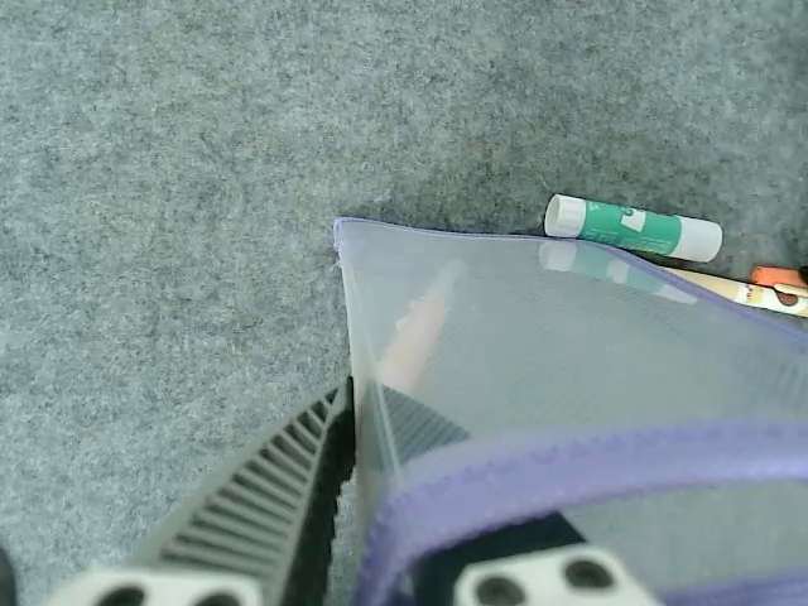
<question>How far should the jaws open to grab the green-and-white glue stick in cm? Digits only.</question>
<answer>2.0</answer>
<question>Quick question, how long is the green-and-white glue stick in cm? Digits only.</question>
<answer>8.4</answer>
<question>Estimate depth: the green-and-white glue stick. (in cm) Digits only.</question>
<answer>26.9</answer>
